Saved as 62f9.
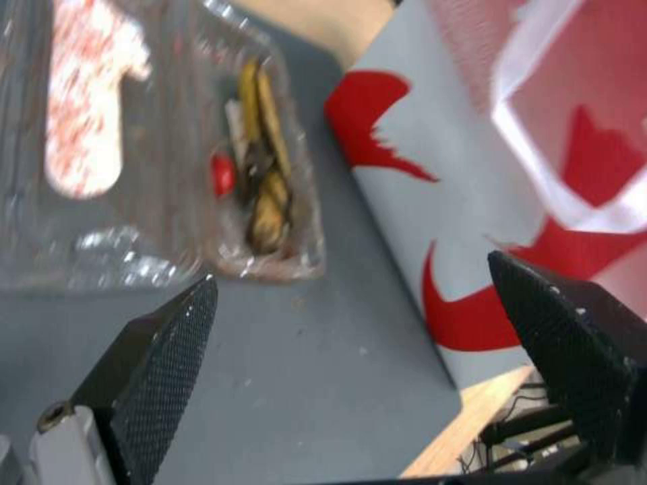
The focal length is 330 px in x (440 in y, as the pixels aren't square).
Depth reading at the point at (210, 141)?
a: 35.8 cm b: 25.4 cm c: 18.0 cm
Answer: b
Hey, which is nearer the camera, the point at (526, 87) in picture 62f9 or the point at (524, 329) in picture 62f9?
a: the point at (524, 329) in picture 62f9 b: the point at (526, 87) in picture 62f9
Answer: a
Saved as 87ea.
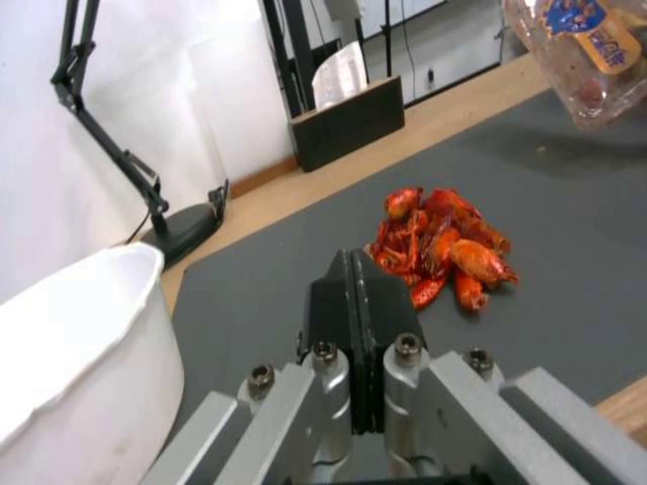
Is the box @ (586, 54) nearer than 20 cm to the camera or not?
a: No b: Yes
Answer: a
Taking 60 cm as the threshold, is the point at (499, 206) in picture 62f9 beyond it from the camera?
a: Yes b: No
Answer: b
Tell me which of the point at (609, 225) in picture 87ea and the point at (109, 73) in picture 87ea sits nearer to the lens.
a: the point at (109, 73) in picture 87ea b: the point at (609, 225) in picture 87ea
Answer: b
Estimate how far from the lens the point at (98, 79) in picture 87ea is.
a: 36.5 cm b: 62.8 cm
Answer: b
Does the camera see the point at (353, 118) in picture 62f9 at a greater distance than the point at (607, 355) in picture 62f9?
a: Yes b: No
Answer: a
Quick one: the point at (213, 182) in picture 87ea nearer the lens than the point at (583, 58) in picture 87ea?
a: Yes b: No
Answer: b
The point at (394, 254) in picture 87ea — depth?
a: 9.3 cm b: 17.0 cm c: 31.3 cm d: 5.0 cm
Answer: c
